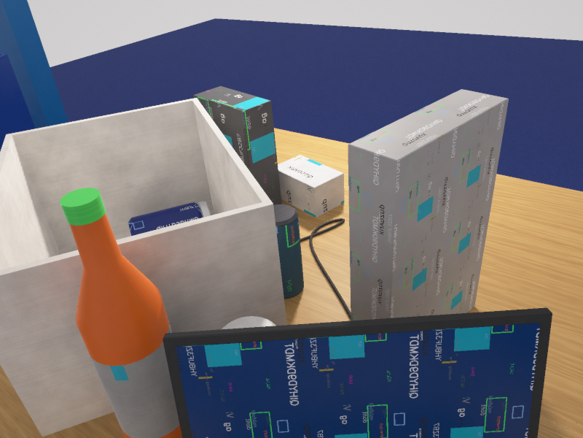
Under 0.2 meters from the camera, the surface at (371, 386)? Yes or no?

No

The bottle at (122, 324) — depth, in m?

The camera is separated from the bottle at (122, 324) by 0.414 meters.

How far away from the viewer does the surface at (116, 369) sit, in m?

The depth of the surface at (116, 369) is 0.435 meters.

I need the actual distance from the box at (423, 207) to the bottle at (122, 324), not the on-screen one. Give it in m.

The segment joining the box at (423, 207) and the bottle at (122, 324) has a length of 0.296 meters.

